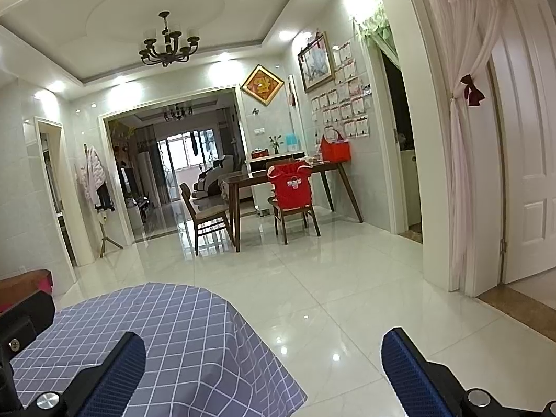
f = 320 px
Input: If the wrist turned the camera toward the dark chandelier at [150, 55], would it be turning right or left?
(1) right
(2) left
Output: 2
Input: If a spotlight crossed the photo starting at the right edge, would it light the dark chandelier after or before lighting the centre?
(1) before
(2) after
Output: 2
